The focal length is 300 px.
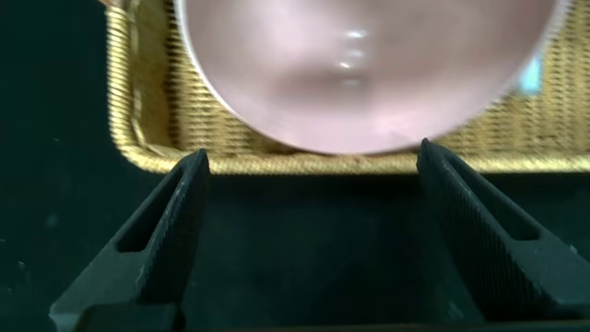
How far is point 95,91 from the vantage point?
0.709ft

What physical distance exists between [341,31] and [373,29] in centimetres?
2.1

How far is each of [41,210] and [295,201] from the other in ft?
0.602

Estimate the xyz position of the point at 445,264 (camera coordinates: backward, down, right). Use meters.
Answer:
(-0.233, 0.078, 0.123)

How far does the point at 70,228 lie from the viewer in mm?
212

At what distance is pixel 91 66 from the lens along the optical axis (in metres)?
0.216

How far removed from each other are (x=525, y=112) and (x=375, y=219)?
0.488 feet

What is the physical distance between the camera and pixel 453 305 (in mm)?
232

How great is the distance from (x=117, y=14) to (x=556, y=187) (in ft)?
1.075

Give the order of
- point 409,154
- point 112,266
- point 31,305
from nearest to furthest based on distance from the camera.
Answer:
point 112,266, point 409,154, point 31,305

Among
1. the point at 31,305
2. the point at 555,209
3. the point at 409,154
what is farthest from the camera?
the point at 555,209

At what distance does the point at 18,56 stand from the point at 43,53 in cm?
1.7

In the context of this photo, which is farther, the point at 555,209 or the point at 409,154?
the point at 555,209

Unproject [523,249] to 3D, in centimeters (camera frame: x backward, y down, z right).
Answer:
(-7.2, 2.1, 5.7)

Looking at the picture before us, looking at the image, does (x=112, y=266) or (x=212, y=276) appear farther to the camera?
(x=212, y=276)

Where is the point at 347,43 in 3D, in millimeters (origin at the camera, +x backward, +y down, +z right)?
(-204, -83, 40)

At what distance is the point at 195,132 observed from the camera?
21.6 centimetres

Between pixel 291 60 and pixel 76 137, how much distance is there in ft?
0.542

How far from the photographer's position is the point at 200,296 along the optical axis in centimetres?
21.9

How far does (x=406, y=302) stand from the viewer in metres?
0.231

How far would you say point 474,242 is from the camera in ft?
0.278

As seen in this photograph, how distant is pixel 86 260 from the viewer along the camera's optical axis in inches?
8.38

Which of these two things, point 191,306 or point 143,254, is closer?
point 143,254
